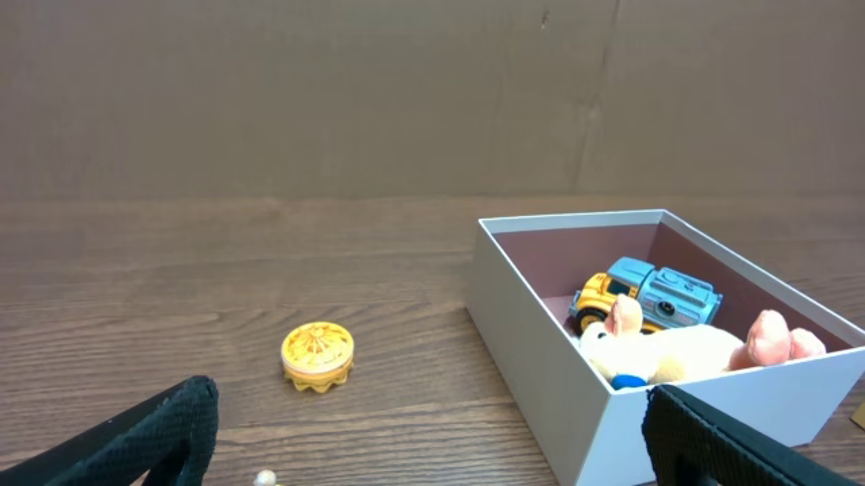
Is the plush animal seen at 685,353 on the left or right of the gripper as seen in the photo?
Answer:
right
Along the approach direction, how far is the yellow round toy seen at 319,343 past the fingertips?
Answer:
7.2 in
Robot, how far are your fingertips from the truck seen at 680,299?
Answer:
11.8 in
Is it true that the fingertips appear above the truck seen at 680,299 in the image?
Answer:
no
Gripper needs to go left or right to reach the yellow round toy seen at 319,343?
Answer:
left
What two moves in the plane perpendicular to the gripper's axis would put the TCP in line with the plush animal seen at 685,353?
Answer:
right 6.6 in, down 4.7 in
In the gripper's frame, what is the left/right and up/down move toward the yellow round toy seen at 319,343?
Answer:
left 3.2 in, down 5.2 in
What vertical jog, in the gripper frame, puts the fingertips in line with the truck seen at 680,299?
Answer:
down 4.3 in
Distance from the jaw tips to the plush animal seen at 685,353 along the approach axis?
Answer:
6.2 in
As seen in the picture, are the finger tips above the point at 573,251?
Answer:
no
